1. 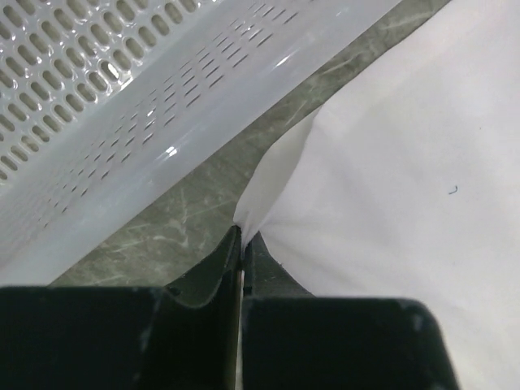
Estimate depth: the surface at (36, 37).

6.6 inches

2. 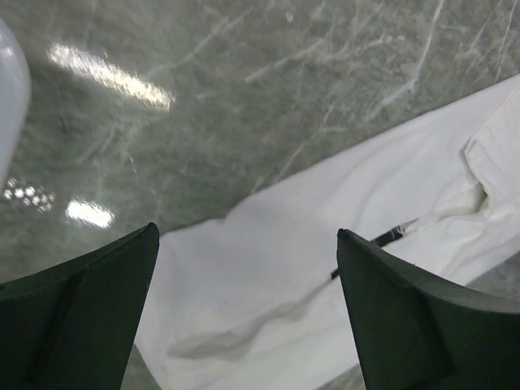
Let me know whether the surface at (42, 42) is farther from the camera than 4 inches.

Yes

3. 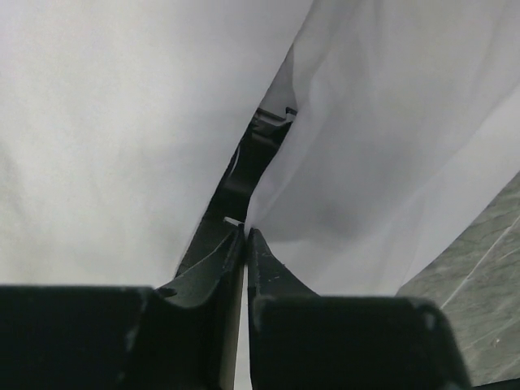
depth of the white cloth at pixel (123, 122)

4.7 inches

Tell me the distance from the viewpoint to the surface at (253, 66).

4.5 inches

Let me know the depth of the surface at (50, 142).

4.7 inches

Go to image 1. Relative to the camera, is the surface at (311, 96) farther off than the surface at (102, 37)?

Yes

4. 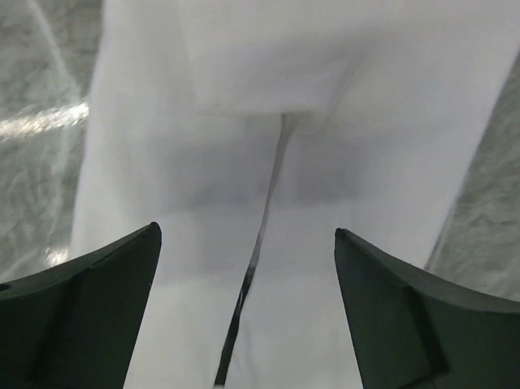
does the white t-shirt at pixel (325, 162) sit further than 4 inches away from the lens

Yes

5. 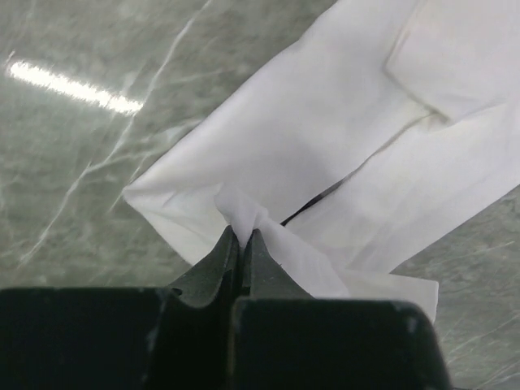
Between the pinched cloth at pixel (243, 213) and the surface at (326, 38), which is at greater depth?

The surface at (326, 38)

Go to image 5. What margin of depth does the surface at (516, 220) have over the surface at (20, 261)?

2.7 inches

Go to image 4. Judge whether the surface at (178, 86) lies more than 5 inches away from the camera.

Yes

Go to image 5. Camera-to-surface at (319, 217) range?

10.5 inches

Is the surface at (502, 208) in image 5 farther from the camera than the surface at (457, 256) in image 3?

Yes

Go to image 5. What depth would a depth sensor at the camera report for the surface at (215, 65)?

8.0 inches

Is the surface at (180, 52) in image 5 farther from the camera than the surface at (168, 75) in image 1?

Yes

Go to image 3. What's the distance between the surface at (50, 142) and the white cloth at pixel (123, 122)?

1.2 inches

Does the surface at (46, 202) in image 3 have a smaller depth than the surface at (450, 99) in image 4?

Yes

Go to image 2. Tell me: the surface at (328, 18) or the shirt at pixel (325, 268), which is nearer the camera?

The surface at (328, 18)

